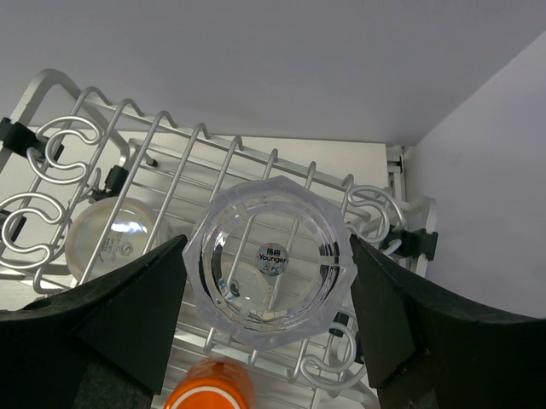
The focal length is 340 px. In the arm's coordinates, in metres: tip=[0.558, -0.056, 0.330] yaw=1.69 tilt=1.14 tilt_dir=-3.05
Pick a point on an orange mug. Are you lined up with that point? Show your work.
Orange mug: at (217, 383)
Going straight down, the gripper lands at: (267, 244)
Offset right in the picture ≈ -0.040 m
Offset up in the picture ≈ -0.102 m
Picture right, in the arm's axes = (cos(yaw), sin(yaw)) = (cos(1.69), sin(1.69)) = (-0.119, 0.993)
Picture up, in the arm's axes = (-sin(yaw), cos(yaw)) = (-0.993, -0.119)
Move = offset right · picture right + offset up · picture up = -0.040 · (-0.119, 0.993) + (-0.102) · (-0.993, -0.119) = (0.106, -0.028) m
Target = tip + move = (0.558, -0.056) + (0.106, -0.028) = (0.664, -0.084) m
Length of the move = √(0.106² + (-0.028)²) = 0.110 m
Lined up (within 0.02 m)? 0.110 ≥ 0.02, so no
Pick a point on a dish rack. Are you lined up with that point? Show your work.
Dish rack: at (154, 174)
Going straight down, the gripper lands at: (267, 244)
Offset right in the picture ≈ -0.155 m
Offset up in the picture ≈ 0.139 m
Picture right, in the arm's axes = (cos(yaw), sin(yaw)) = (cos(1.69), sin(1.69)) = (-0.119, 0.993)
Picture up, in the arm's axes = (-sin(yaw), cos(yaw)) = (-0.993, -0.119)
Move = offset right · picture right + offset up · picture up = -0.155 · (-0.119, 0.993) + 0.139 · (-0.993, -0.119) = (-0.120, -0.170) m
Target = tip + move = (0.558, -0.056) + (-0.120, -0.170) = (0.438, -0.226) m
Length of the move = √((-0.120)² + (-0.170)²) = 0.208 m
Lined up (within 0.02 m)? 0.208 ≥ 0.02, so no
